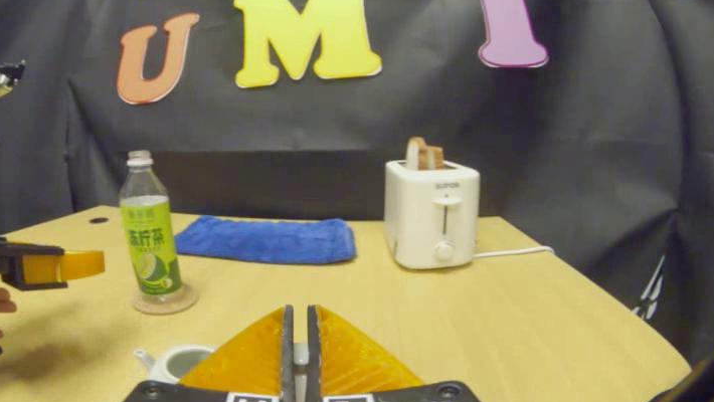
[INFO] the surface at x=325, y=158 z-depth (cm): 70
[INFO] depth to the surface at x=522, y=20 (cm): 51
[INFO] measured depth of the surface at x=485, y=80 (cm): 59
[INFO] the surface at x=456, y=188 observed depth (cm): 44
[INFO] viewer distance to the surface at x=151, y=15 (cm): 70
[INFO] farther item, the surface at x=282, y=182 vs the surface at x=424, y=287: surface at x=282, y=182
